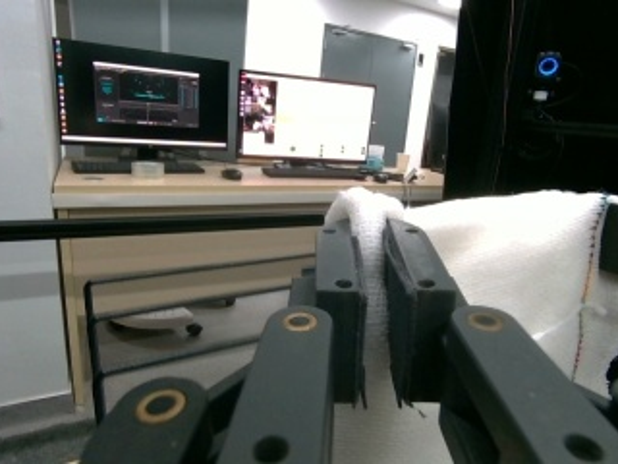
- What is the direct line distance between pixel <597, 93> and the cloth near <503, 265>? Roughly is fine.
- 1.5 m
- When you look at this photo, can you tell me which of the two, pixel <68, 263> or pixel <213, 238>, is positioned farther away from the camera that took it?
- pixel <213, 238>
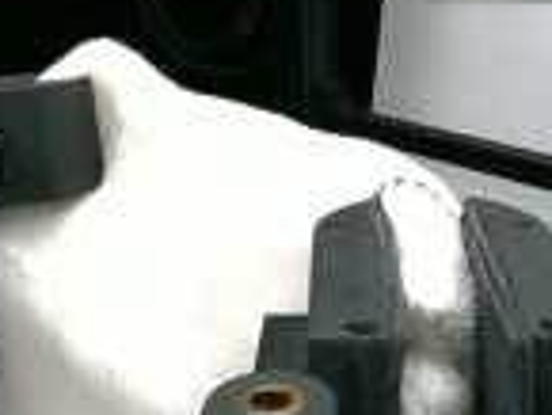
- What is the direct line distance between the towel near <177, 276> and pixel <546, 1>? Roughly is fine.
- 1.3 m
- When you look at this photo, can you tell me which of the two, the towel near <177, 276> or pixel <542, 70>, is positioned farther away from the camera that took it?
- pixel <542, 70>
